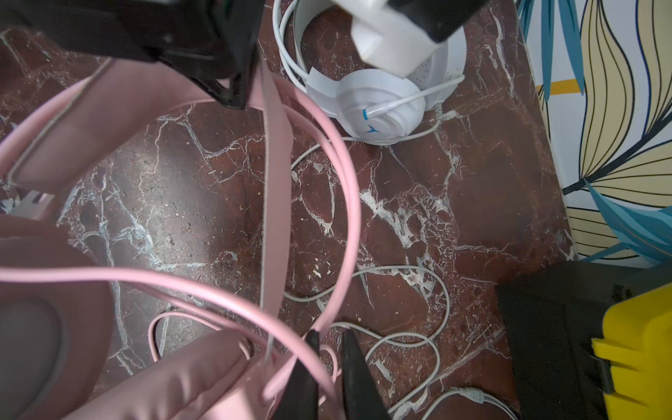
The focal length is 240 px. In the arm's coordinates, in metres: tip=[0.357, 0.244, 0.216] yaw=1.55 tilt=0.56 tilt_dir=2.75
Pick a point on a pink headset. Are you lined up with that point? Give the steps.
Pink headset: at (50, 147)
Spot straight below the gripper: (290, 257)
Gap right in the picture ≈ -0.125 m
Gap up in the picture ≈ 0.076 m
Picture right, in the arm's axes = (cos(yaw), sin(yaw)) = (cos(1.55), sin(1.55)) = (0.021, 1.000)
Picture up, in the arm's axes = (-sin(yaw), cos(yaw)) = (-1.000, 0.021)
Move = gap right · picture right + gap up · picture up = -0.125 · (0.021, 1.000) + 0.076 · (-1.000, 0.021) = (-0.079, -0.123) m
Goal = tip + move = (0.357, 0.244) + (-0.079, -0.123) = (0.278, 0.121) m
Distance to move = √((-0.079)² + (-0.123)²) = 0.146 m
Lined up (within 0.02 m)? 0.146 ≥ 0.02, so no
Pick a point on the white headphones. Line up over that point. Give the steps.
White headphones: at (379, 104)
Spot straight below the gripper: (290, 257)
Gap right in the picture ≈ 0.075 m
Gap up in the picture ≈ 0.147 m
Picture right, in the arm's axes = (cos(yaw), sin(yaw)) = (cos(1.55), sin(1.55)) = (0.021, 1.000)
Picture up, in the arm's axes = (-sin(yaw), cos(yaw)) = (-1.000, 0.021)
Move = gap right · picture right + gap up · picture up = 0.075 · (0.021, 1.000) + 0.147 · (-1.000, 0.021) = (-0.145, 0.078) m
Goal = tip + move = (0.357, 0.244) + (-0.145, 0.078) = (0.212, 0.322) m
Distance to move = √((-0.145)² + 0.078²) = 0.165 m
Lined up to begin with (within 0.02 m)? 0.165 ≥ 0.02, so no
